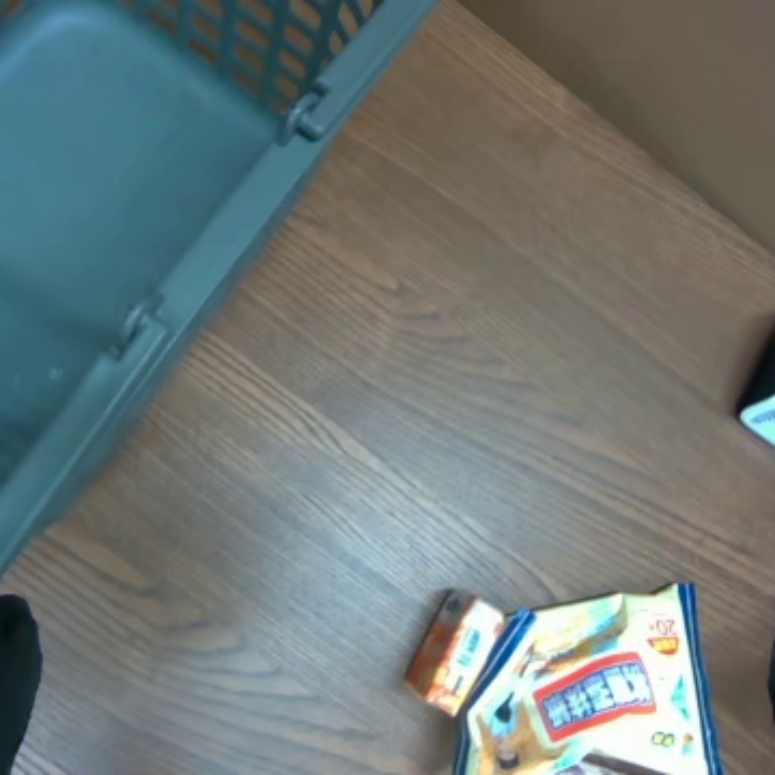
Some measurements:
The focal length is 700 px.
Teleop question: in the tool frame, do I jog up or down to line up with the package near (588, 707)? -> down
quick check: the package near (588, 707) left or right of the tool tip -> right
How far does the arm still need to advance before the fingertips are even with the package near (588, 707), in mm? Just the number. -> 264
